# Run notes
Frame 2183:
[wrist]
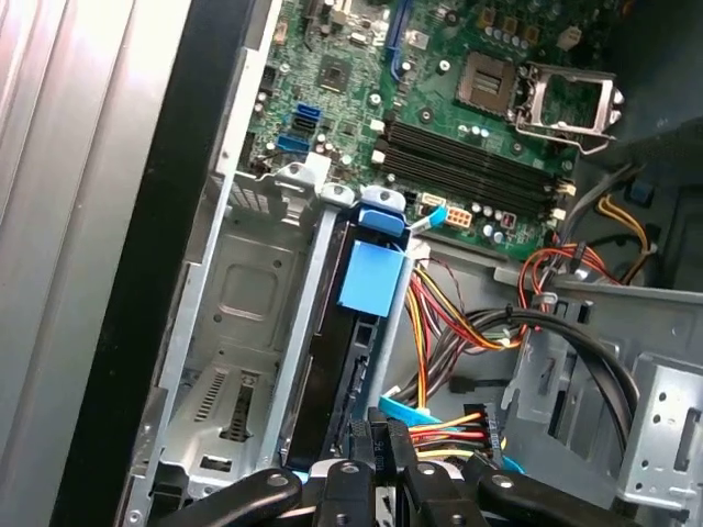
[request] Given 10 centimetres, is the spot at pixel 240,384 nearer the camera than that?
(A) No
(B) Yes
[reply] (A) No
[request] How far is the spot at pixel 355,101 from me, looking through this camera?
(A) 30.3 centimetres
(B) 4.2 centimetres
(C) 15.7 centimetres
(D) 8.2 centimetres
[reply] (A) 30.3 centimetres
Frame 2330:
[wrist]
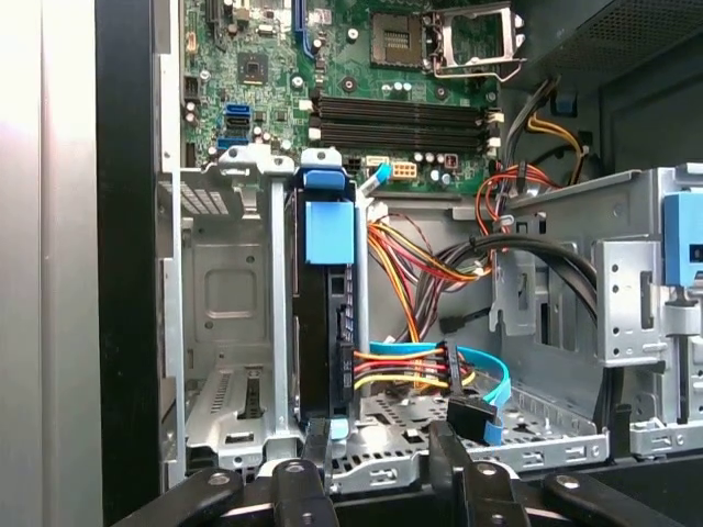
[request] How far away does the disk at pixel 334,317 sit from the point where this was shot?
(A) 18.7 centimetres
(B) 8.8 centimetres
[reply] (A) 18.7 centimetres
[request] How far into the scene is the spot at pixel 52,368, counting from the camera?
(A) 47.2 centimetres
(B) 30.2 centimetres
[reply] (B) 30.2 centimetres
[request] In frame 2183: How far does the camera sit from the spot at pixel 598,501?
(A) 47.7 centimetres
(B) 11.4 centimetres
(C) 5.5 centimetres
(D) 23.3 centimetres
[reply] (D) 23.3 centimetres
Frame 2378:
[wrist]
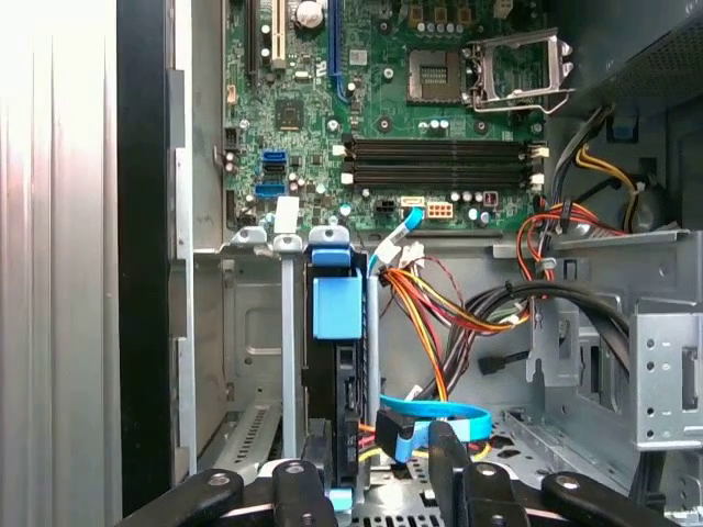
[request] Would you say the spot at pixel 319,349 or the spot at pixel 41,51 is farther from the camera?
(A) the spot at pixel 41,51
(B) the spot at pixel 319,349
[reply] (A) the spot at pixel 41,51
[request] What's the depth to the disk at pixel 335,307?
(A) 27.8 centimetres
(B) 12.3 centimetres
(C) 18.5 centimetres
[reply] (C) 18.5 centimetres
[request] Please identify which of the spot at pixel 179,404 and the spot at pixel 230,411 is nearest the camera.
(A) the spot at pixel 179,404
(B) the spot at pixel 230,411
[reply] (A) the spot at pixel 179,404
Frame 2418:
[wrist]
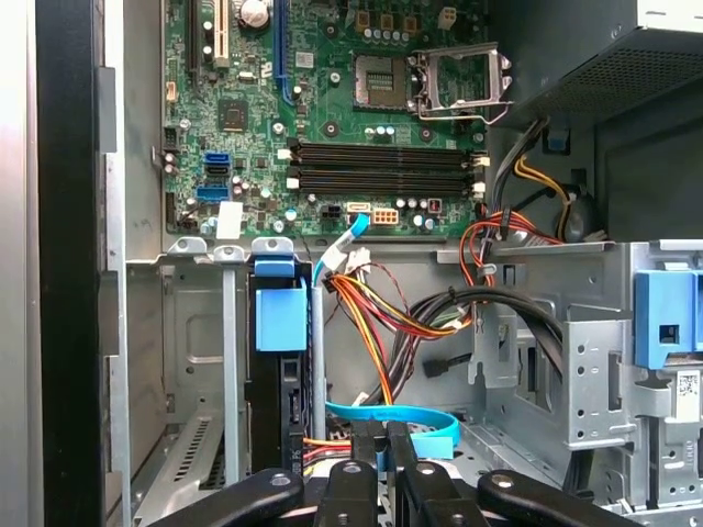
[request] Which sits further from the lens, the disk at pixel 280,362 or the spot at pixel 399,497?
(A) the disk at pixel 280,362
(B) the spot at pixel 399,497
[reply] (A) the disk at pixel 280,362
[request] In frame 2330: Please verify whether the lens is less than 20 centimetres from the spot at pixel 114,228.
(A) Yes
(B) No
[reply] (A) Yes
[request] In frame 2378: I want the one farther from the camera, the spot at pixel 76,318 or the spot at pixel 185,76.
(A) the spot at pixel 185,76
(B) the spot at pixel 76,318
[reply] (B) the spot at pixel 76,318
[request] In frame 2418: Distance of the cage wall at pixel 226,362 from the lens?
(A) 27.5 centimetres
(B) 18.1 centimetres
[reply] (B) 18.1 centimetres
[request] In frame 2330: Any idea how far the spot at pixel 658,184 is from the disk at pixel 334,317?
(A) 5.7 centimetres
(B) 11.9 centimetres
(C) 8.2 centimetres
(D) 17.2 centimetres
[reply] (D) 17.2 centimetres
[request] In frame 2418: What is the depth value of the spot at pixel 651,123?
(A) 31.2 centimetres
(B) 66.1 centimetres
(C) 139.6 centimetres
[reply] (A) 31.2 centimetres
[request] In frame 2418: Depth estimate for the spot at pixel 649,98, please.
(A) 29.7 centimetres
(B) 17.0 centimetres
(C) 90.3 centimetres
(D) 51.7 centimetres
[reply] (A) 29.7 centimetres
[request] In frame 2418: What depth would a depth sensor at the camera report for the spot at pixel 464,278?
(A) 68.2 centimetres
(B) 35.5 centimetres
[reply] (B) 35.5 centimetres
